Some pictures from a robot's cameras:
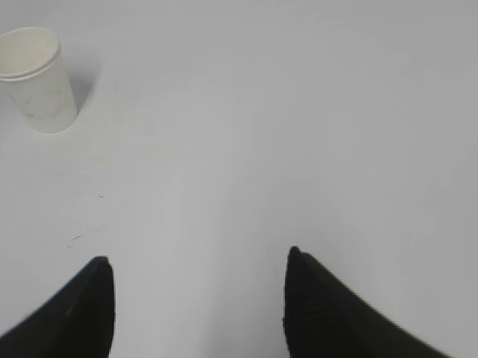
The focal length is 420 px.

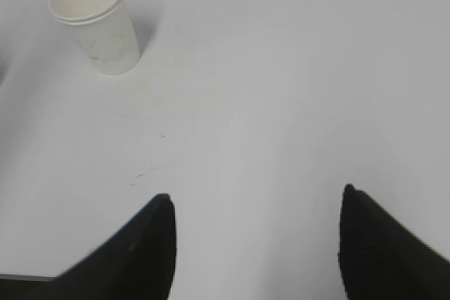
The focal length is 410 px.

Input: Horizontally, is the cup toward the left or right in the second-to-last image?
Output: left
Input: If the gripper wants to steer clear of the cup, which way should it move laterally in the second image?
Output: right
